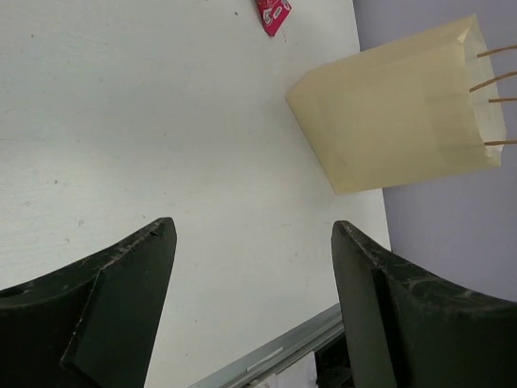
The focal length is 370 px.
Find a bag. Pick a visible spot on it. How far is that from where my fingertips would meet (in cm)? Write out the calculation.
Where the fingertips would meet: at (252, 228), depth ≈ 14.9 cm
Bag: at (406, 111), depth ≈ 49.6 cm
Ahead = object depth - fingertip depth = 49.6 - 14.9 = 34.7 cm
Right of the fingertips ≈ 19.4 cm
Down from the fingertips ≈ -11.7 cm
Distance = √(ahead² + right² + down²) = √(34.7² + 19.4² + (-11.7)²) = 41.4 cm
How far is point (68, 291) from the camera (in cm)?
7.6
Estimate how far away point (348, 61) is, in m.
0.59
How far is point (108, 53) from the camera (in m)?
0.40
